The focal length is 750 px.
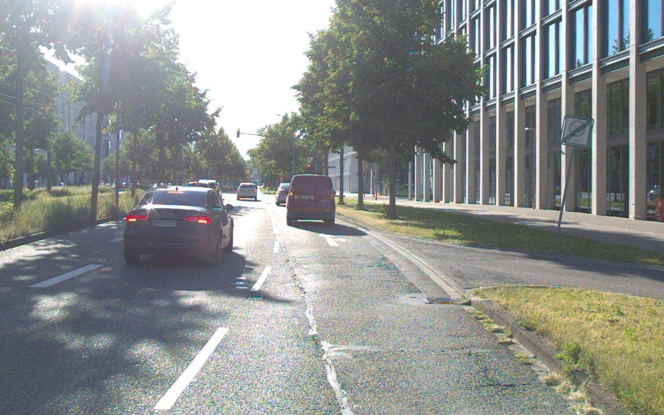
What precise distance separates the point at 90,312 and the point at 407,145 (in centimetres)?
3388

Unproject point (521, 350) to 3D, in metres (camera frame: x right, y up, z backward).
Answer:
(1.84, -1.32, -7.27)

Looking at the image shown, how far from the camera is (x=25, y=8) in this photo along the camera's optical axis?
1929cm

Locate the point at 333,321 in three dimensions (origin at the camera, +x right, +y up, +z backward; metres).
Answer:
(0.02, -1.23, -8.52)

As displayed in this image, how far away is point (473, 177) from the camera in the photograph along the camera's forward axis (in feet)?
210

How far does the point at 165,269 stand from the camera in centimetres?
1325

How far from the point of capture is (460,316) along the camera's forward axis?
899 cm

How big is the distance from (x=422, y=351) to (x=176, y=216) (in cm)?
667

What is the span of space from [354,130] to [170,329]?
34533 mm

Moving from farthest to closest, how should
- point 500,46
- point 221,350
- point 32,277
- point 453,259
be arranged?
point 500,46, point 453,259, point 32,277, point 221,350

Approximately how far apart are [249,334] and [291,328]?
1.78ft

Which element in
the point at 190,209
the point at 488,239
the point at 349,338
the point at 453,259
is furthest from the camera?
the point at 488,239

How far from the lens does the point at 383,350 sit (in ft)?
23.5

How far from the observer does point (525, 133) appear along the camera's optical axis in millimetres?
51542

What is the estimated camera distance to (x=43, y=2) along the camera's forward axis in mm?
19989

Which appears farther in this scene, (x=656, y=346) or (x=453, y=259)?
(x=453, y=259)

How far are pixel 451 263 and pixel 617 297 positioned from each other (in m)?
5.46

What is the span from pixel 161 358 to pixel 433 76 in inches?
918

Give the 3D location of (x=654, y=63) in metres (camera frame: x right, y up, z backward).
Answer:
(14.20, 6.07, -32.50)

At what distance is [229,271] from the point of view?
1312 cm

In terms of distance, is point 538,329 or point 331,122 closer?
point 538,329

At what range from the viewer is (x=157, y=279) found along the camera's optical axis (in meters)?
11.9
